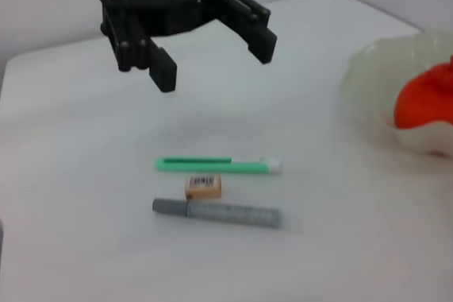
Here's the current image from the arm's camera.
Which lies at a shorter distance from the camera: the knife or the glue stick? Reply in plain English.
Going with the glue stick.
Not the length, the width: how wide is the eraser, in cm? Reply in plain English.
That'd be about 2.2 centimeters.
Roughly how long would you say the eraser is, in cm? Reply in plain English.
3.2 centimeters, roughly.
What's the camera depth reading for the eraser, in cm? Reply in plain English.
The depth is 43.6 centimeters.
